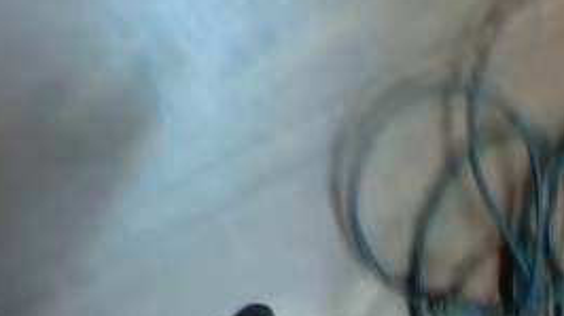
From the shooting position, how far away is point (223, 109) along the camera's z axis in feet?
0.980

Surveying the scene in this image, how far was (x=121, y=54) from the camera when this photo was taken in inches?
11.19

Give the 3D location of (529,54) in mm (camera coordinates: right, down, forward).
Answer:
(127, -53, 337)

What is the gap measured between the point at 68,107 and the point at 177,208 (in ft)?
0.190

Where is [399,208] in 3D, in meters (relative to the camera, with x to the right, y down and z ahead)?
(0.057, 0.025, 0.331)

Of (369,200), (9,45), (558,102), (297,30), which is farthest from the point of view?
(558,102)

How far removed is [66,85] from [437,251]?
18.4 cm

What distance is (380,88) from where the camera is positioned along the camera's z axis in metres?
0.317

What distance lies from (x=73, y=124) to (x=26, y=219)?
39 mm

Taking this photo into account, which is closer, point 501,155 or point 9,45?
point 9,45

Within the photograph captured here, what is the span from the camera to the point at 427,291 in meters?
0.343

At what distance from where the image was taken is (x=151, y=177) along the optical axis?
29.6 centimetres

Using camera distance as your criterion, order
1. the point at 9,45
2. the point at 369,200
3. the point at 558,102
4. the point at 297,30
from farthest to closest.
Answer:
the point at 558,102 → the point at 369,200 → the point at 297,30 → the point at 9,45

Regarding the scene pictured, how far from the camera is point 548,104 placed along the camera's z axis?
1.134 ft

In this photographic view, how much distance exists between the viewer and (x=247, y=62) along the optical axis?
0.978ft

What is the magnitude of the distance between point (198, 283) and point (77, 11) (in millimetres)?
120

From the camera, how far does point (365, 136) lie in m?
0.319

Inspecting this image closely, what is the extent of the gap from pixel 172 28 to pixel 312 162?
3.26 inches

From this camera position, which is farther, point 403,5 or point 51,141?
point 403,5

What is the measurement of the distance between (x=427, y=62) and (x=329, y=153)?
0.210 ft

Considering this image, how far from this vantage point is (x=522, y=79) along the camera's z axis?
1.111 ft

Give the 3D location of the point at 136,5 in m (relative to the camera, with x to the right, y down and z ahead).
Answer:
(-0.055, -0.060, 0.282)

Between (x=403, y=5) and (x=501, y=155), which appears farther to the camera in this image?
(x=501, y=155)
